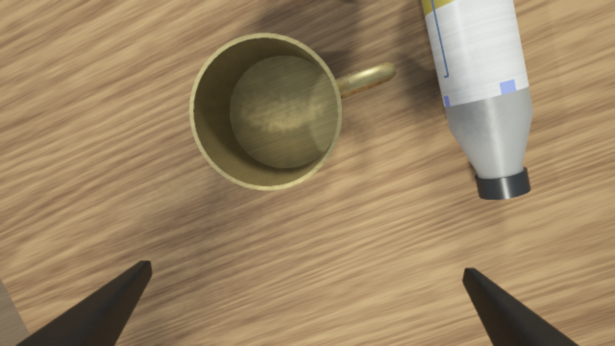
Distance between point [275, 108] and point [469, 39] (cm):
13
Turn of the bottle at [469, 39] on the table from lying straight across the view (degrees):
75
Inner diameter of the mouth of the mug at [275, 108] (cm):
8
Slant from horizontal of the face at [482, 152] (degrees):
45
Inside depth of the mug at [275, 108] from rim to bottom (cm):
6
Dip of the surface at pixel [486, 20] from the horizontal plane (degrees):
2
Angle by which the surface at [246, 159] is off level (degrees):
89
